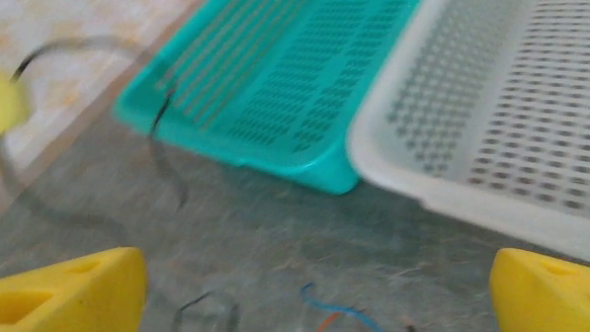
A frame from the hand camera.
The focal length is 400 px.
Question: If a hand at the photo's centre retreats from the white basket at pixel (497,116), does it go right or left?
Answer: left

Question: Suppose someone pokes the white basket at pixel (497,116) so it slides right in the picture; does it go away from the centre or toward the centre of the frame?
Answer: away from the centre

